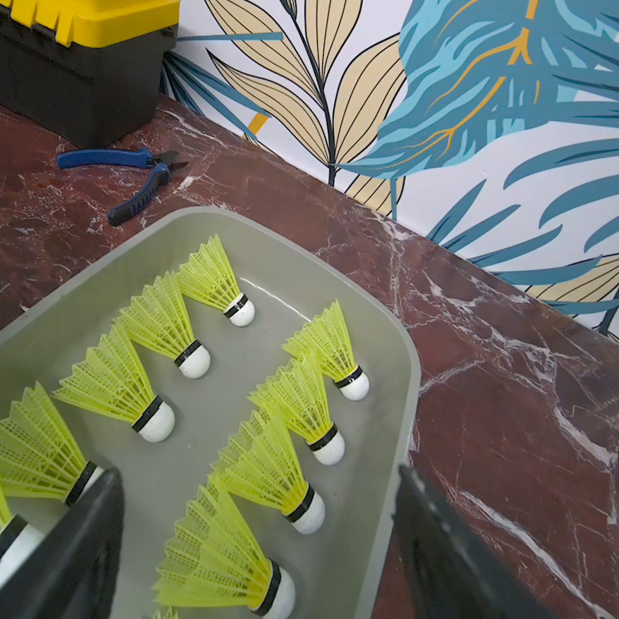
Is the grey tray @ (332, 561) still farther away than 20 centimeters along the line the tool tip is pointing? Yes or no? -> no
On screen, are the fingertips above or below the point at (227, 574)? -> above
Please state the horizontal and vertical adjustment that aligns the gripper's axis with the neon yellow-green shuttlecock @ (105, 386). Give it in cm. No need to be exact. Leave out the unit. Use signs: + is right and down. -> (-10, 10)
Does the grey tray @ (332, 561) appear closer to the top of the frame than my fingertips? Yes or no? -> no
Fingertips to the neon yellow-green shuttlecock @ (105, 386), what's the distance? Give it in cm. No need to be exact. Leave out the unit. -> 20
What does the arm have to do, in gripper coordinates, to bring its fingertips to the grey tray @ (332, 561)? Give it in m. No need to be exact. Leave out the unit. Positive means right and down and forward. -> (0.05, 0.19, 0.09)
